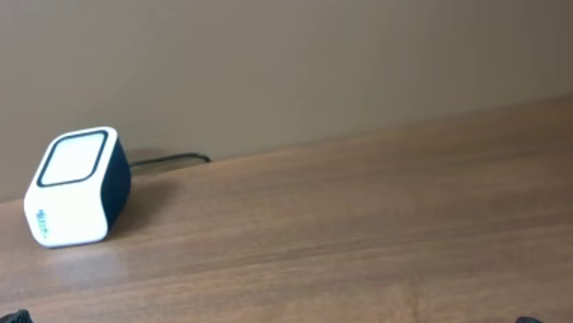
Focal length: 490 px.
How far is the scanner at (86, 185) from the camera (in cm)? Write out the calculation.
True size ≈ 11.0 cm
Opposite edges: (26, 192), (130, 181)
Size in pixels = √((130 - 26)² + (192 - 181)²) = 105 px
Depth = focal length × true size / size in pixels = 490 × 11.0 / 105 = 51.3 cm
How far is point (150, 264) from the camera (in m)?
0.464
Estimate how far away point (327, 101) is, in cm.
61.5
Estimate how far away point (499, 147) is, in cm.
52.8
